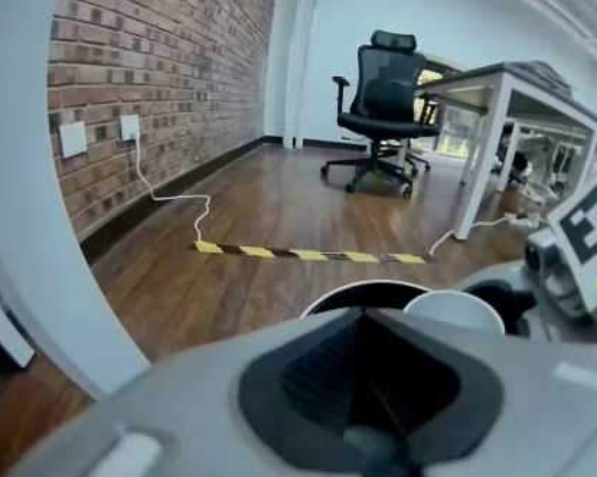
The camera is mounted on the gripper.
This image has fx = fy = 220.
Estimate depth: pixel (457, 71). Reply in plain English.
I'd estimate 1.67 metres.

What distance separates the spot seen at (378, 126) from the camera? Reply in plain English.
The depth is 0.98 metres.

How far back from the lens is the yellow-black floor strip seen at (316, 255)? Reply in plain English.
Its depth is about 0.70 metres.

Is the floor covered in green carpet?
No, it's brown wood-look flooring.

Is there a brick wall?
Yes, there is a brick wall on the left.

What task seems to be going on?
A robot or hand-held gripper seems to be moving through an office, though the exact task isn't clear.

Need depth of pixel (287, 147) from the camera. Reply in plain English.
About 2.16 metres.

